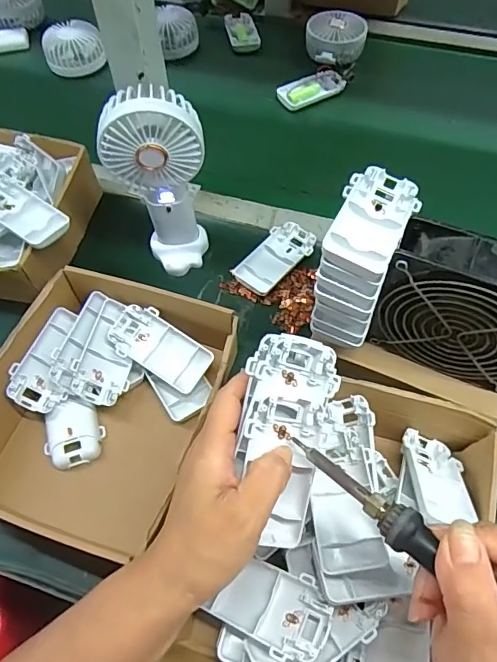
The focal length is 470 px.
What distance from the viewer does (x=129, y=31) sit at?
0.394 m

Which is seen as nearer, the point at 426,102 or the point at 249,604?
the point at 249,604

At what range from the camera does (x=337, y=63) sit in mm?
686

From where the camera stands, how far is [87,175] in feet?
1.734

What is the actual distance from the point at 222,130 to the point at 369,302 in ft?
1.290

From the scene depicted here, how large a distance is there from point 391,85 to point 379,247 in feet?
1.576

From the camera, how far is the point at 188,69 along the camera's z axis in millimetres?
698

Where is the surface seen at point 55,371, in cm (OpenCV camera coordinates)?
(-16.7, 3.5, 41.0)

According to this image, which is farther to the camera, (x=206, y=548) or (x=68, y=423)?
(x=68, y=423)

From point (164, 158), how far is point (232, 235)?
0.495 feet

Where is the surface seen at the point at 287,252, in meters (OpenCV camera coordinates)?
(0.042, -0.086, 0.516)

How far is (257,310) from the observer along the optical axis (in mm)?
493

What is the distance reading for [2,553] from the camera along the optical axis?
39.2 centimetres

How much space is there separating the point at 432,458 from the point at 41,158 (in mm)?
498

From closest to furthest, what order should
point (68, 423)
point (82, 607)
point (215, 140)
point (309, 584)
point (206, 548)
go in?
point (206, 548)
point (82, 607)
point (309, 584)
point (68, 423)
point (215, 140)

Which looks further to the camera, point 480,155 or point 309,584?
point 480,155

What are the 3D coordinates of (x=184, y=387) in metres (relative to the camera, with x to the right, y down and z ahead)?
(-0.057, 0.051, 0.425)

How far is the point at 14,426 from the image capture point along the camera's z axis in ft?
1.402

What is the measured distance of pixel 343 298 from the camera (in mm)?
344

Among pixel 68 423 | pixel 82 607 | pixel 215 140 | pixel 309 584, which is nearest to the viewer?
pixel 82 607

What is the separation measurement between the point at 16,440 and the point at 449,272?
1.269ft

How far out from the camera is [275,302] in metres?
0.493

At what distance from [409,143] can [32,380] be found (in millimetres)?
539
